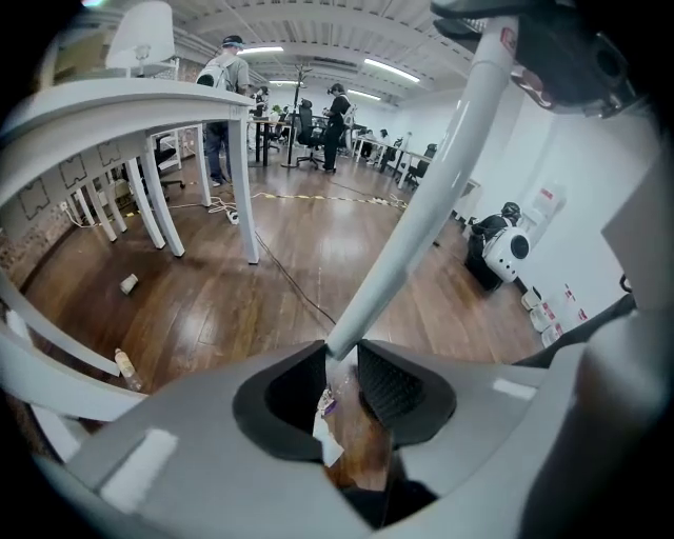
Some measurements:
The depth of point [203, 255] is 79.1 centimetres.
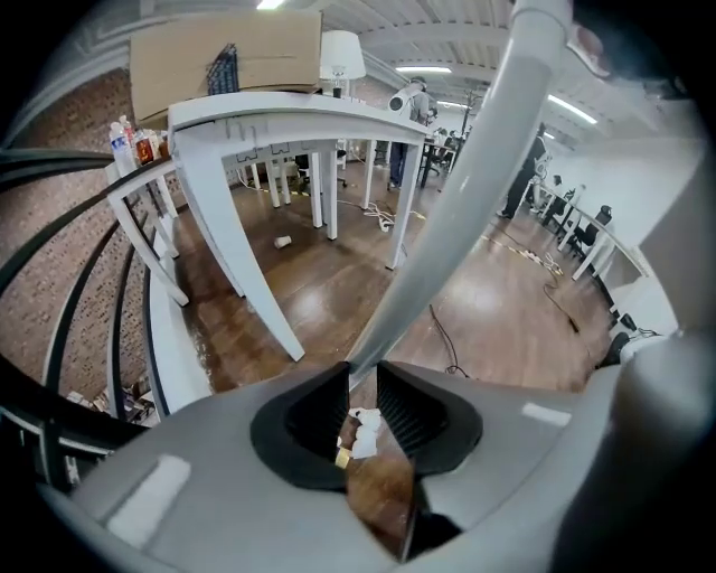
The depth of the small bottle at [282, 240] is 111.2 centimetres.
